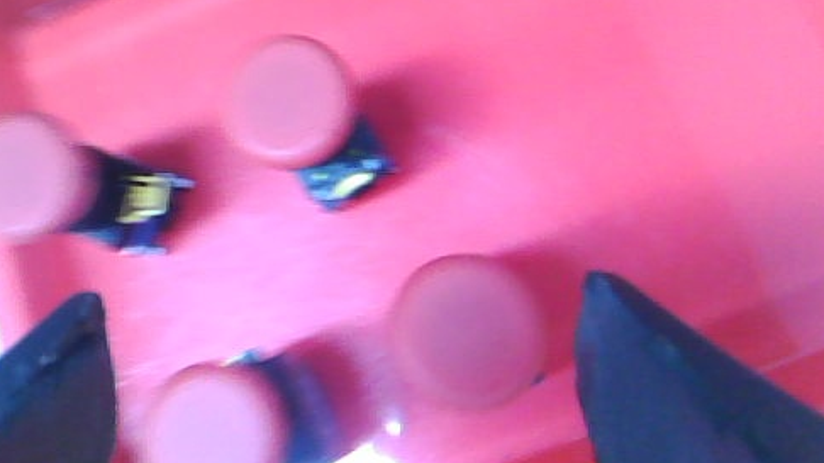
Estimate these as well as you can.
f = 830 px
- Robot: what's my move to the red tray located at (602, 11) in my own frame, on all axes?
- That's 8.9 cm to the right, 0.4 cm up and 19.0 cm forward.
